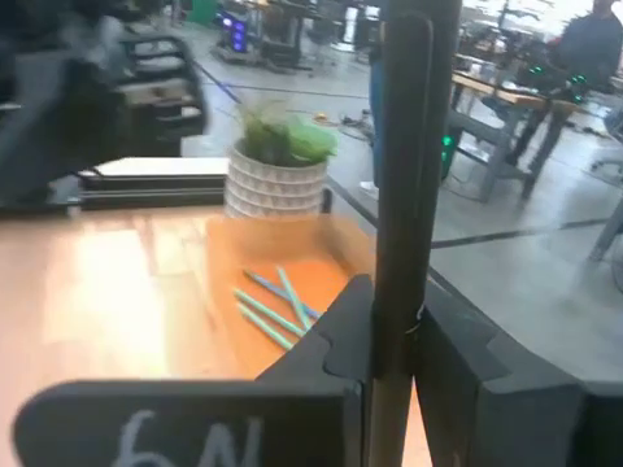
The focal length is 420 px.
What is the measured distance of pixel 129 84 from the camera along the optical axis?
0.764ft

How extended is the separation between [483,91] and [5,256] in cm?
307.0

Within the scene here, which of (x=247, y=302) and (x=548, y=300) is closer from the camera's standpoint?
(x=247, y=302)

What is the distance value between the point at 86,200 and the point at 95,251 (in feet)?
0.363

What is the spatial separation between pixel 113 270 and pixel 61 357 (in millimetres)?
137

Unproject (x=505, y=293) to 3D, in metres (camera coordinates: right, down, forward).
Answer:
(1.063, 0.331, 2.220)

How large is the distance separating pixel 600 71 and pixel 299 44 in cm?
333.3

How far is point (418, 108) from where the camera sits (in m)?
0.067

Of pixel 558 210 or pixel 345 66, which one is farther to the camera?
pixel 345 66

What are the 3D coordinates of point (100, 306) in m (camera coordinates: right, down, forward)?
(-0.216, 0.076, 0.450)

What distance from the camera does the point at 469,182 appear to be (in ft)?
11.978

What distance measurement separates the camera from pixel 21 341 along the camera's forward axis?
393mm

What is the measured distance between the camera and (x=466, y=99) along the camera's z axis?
12.102ft

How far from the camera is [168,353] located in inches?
16.13

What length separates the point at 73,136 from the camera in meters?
0.224

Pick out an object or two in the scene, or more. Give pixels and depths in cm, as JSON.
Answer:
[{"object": "dark pen", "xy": [400, 156], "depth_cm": 7.1}, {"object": "plant pot", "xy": [277, 183], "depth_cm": 54.3}]

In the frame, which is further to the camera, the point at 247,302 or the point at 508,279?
the point at 508,279

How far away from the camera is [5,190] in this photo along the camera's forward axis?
0.652 feet
